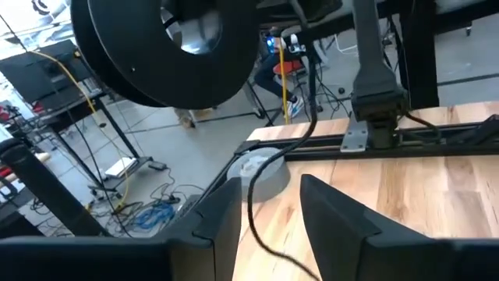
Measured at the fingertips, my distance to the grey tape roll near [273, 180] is 0.417 m.
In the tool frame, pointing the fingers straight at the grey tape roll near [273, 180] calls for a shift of 0.033 m right and 0.195 m down.
